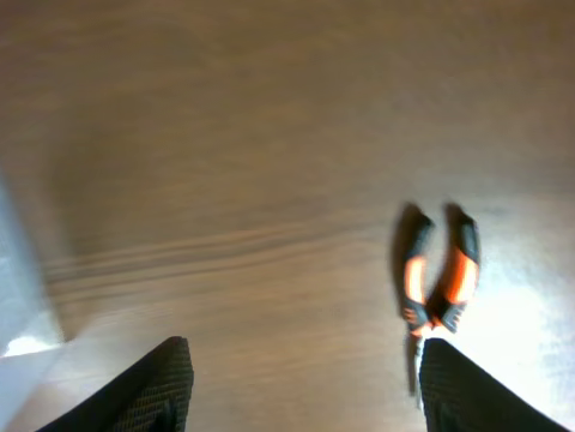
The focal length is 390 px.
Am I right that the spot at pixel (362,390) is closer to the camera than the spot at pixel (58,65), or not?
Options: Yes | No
No

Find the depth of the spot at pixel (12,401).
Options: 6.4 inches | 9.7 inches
9.7 inches

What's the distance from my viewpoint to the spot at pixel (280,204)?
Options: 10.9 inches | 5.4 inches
10.9 inches

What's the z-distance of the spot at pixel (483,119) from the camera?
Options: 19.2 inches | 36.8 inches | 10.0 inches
10.0 inches

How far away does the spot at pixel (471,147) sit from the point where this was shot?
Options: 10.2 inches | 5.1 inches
10.2 inches

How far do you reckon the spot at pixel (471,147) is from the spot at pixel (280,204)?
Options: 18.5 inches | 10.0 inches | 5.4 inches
5.4 inches

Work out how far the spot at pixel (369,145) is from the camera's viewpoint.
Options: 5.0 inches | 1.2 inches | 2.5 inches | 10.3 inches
10.3 inches

